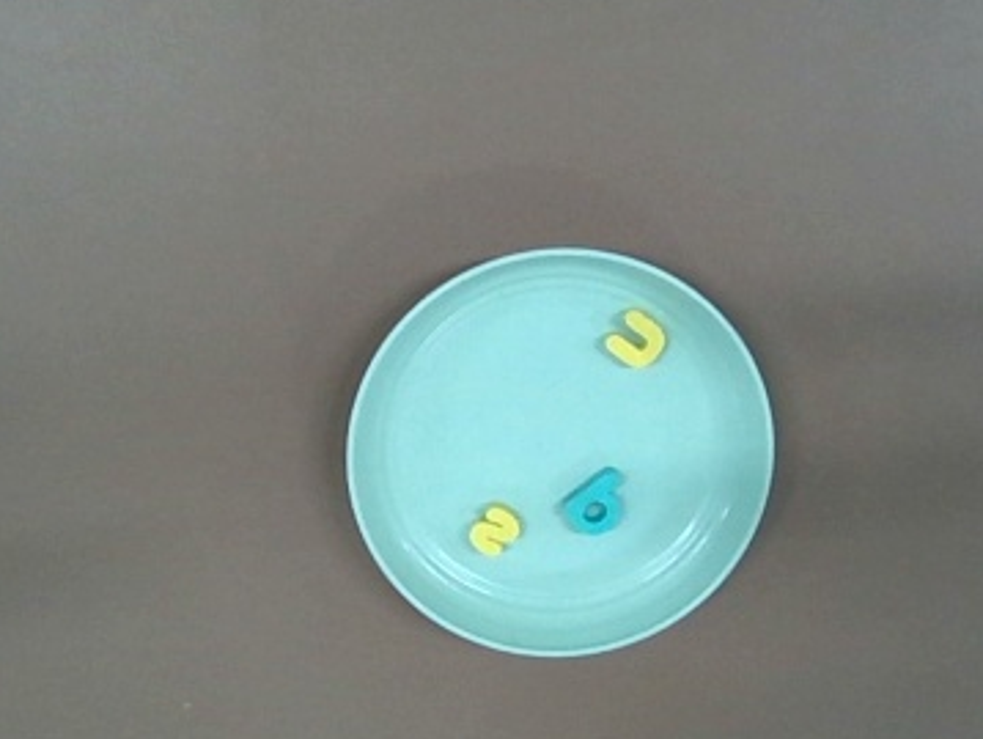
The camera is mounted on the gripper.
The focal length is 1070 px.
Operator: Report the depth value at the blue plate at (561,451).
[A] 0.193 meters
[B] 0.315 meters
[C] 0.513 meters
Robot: [C]
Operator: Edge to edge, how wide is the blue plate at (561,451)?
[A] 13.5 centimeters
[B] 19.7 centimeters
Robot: [B]
